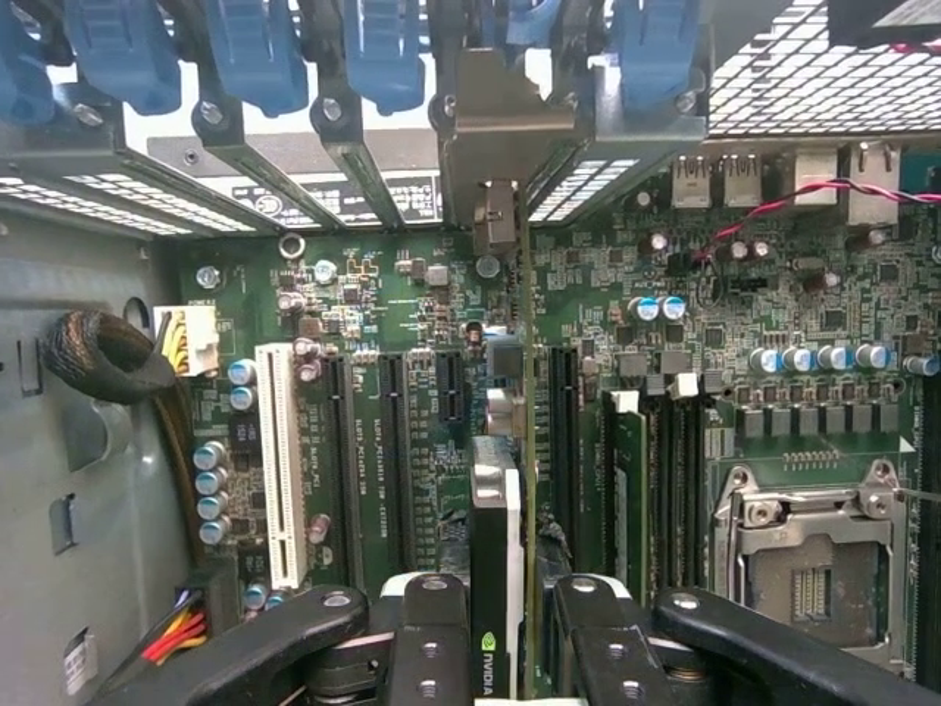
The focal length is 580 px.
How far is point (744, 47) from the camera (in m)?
0.110
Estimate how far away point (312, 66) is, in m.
0.094
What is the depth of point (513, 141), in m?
0.104
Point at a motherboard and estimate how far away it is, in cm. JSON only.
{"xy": [727, 403], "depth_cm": 21.6}
